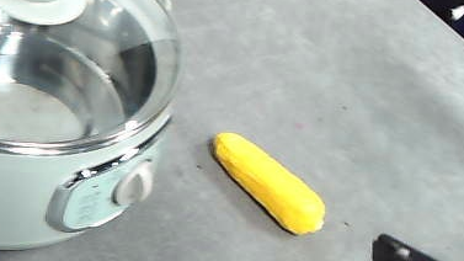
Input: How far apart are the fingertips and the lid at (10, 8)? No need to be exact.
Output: 29 cm
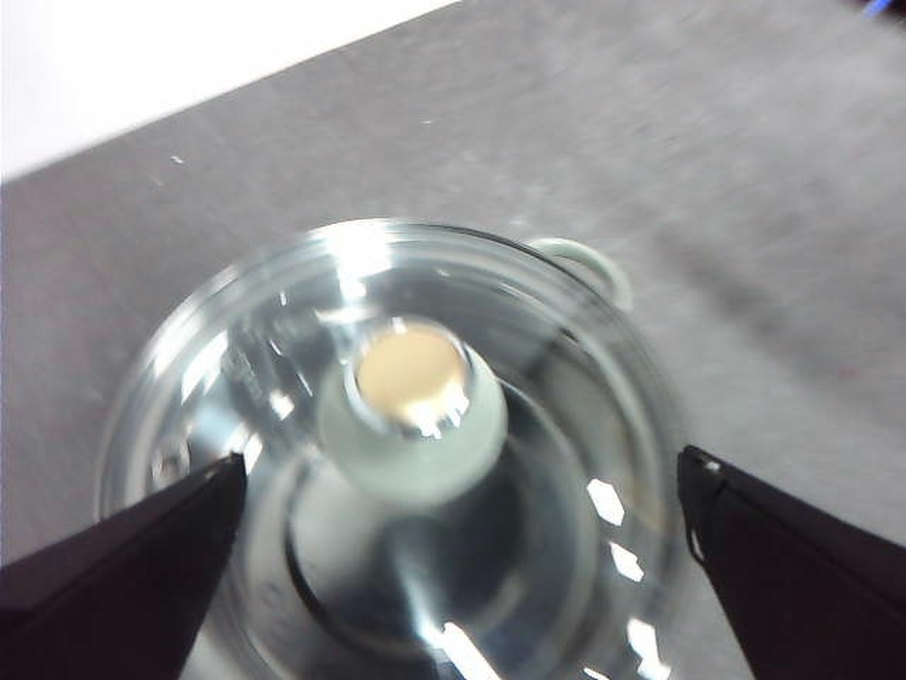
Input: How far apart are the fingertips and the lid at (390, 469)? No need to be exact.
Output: 11 cm
